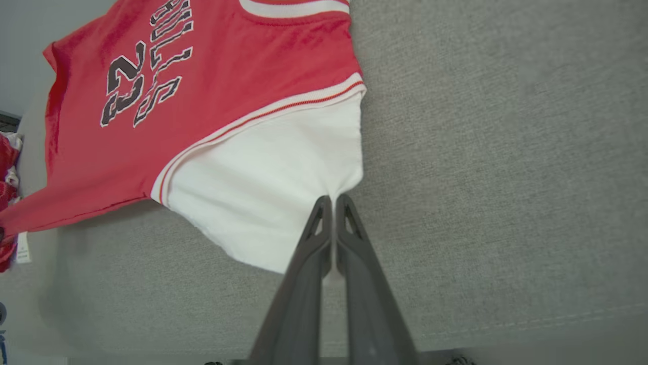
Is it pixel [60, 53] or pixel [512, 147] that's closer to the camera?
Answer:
pixel [512, 147]
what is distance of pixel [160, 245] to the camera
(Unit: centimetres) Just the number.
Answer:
22.7
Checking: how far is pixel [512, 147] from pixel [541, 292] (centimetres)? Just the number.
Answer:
7.9
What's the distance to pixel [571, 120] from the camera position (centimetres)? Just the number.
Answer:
12.6
